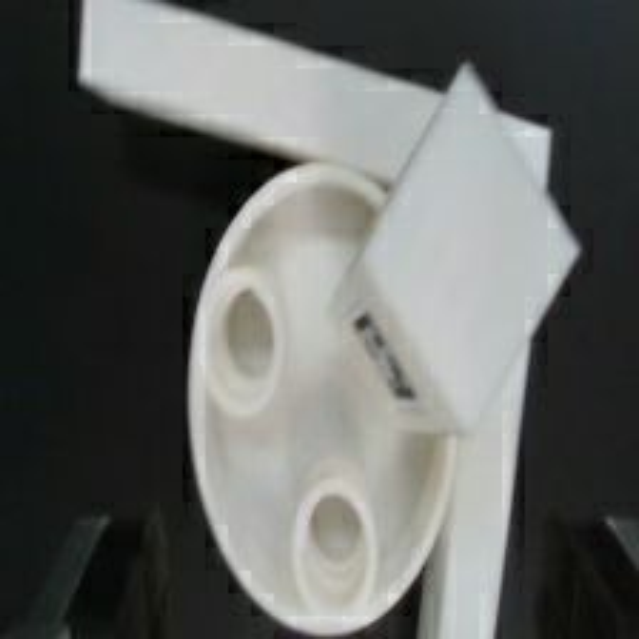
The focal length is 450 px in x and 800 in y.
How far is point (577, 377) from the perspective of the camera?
195 mm

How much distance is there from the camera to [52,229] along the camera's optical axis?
0.651 feet

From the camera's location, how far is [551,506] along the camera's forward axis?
0.198 metres

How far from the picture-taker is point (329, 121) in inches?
6.42

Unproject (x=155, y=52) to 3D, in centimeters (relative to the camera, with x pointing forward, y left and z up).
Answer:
(16.4, 6.1, 5.3)

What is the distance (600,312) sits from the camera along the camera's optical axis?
194 mm

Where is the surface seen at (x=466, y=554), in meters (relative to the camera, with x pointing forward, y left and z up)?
(0.168, -0.053, -0.050)

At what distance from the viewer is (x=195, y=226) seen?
19.6 cm

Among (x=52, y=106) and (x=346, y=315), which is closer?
(x=346, y=315)

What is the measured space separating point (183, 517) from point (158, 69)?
0.108 m

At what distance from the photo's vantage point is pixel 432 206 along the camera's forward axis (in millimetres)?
103

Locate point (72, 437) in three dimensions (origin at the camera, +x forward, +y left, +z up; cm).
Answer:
(20.2, 11.2, -3.1)

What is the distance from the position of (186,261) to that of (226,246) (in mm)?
38

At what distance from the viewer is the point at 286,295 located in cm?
18.7

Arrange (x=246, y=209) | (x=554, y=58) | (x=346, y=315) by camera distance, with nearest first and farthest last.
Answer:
1. (x=346, y=315)
2. (x=246, y=209)
3. (x=554, y=58)

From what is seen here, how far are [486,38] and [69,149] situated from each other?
180 mm

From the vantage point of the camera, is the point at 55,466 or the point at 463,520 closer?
the point at 463,520

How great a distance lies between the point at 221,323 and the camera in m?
0.180

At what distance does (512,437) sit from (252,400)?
9.6 centimetres

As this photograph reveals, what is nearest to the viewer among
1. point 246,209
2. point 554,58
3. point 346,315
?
point 346,315

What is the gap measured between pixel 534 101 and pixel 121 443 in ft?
0.649

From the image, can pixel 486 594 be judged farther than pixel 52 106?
No

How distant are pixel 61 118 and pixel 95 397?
0.230 feet
